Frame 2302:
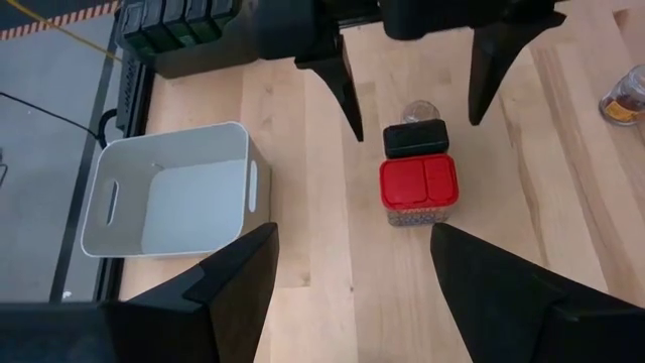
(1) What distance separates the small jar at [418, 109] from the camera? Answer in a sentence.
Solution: The small jar at [418, 109] lies at roughly 33.1 cm from the camera.
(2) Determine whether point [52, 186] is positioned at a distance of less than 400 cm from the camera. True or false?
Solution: True
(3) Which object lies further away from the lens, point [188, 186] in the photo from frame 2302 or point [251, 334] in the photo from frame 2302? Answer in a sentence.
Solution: Of point [188, 186] in the photo from frame 2302 and point [251, 334] in the photo from frame 2302, the more remote from the camera is point [188, 186] in the photo from frame 2302.
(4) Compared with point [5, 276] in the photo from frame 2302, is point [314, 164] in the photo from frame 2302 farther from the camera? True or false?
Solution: False
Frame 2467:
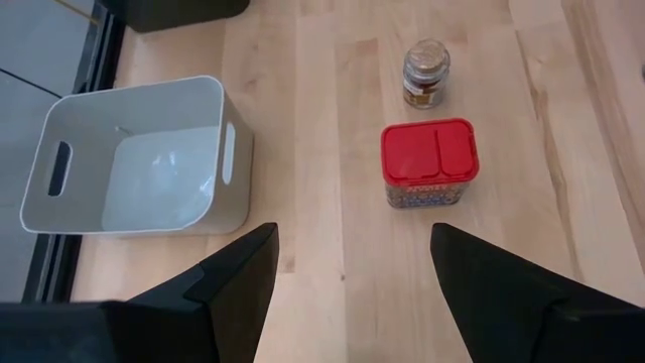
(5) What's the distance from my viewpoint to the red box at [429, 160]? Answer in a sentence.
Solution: The red box at [429, 160] is at a depth of 22.8 cm.
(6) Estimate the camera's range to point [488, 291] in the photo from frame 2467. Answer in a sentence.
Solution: From the lens, point [488, 291] in the photo from frame 2467 is about 7.6 cm away.
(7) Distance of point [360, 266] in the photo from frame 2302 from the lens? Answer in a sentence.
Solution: Point [360, 266] in the photo from frame 2302 sits 35.1 cm from the camera.
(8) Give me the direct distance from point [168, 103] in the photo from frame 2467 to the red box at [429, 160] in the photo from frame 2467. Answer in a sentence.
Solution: The distance from point [168, 103] in the photo from frame 2467 to the red box at [429, 160] in the photo from frame 2467 is 26.1 cm.
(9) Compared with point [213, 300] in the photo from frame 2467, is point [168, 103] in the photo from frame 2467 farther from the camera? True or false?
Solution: True
